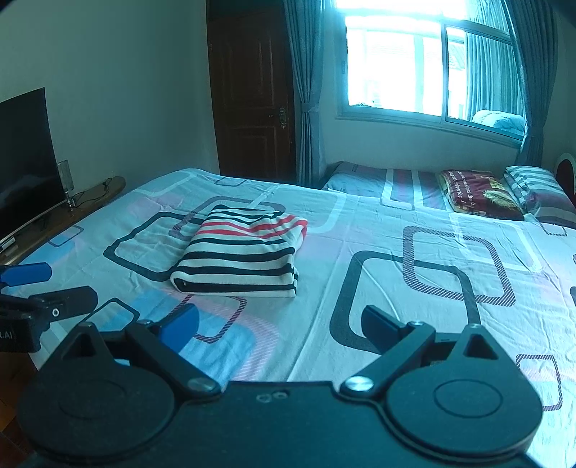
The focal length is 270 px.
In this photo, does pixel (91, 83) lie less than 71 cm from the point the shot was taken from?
No.
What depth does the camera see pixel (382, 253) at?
Around 51.2 cm.
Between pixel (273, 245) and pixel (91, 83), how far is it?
Around 195.5 cm.
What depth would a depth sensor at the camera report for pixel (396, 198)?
Around 147.0 cm.
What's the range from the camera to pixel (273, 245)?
Around 47.4 cm.
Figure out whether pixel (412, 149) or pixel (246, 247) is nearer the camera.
Pixel (246, 247).
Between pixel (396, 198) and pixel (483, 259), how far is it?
Around 107.6 cm.
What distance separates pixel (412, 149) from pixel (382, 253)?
Around 175.4 cm.
